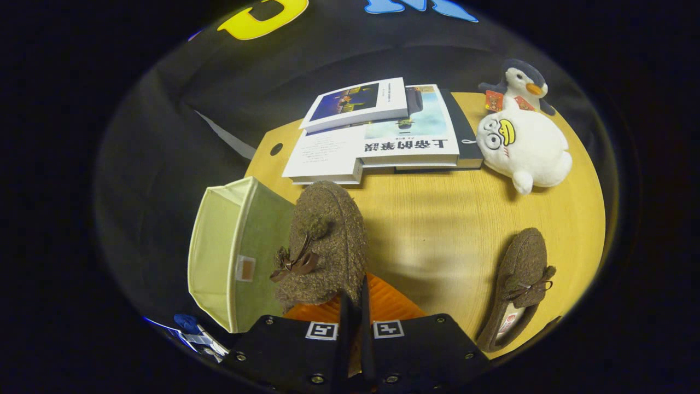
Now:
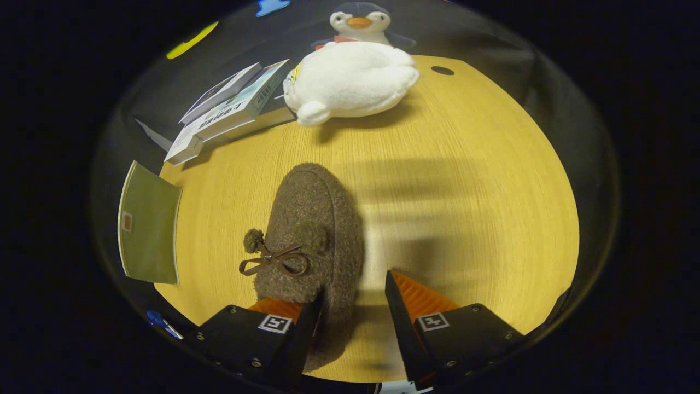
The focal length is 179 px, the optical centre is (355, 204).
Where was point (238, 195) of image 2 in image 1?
[440, 241]
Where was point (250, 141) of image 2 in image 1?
[431, 180]
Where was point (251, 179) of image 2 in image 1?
[454, 226]
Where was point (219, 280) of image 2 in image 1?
hidden
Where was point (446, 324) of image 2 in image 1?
on the gripper
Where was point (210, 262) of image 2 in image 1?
hidden
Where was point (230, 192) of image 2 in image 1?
[427, 236]
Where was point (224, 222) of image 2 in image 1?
[424, 268]
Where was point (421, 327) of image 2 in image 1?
on the gripper
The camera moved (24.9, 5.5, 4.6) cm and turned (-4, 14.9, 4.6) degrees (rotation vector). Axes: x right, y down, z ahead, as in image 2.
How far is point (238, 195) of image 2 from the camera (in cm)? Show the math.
Same point in image 1: (440, 241)
Lens distortion: too large to triangulate
Depth ≈ 23.6 cm
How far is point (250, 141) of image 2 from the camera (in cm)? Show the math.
Same point in image 1: (431, 180)
Lens distortion: too large to triangulate
Depth ≈ 27.6 cm
